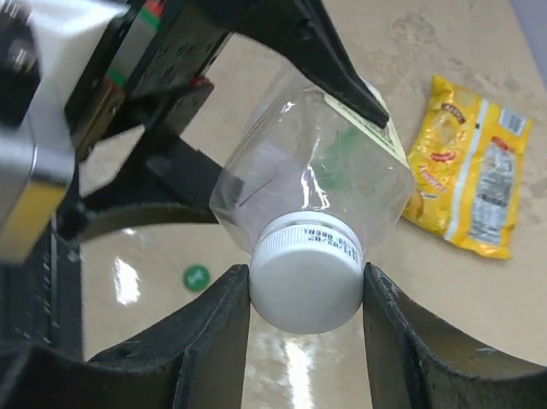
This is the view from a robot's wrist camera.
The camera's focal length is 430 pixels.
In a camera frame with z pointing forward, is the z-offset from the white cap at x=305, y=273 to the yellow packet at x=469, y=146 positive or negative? Positive.
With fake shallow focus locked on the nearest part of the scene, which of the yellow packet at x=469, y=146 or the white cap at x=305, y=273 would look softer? The yellow packet.
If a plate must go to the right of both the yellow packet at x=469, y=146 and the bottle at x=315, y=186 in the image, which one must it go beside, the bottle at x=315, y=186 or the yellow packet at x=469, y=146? The yellow packet.
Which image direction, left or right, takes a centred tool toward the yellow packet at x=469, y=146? Right.
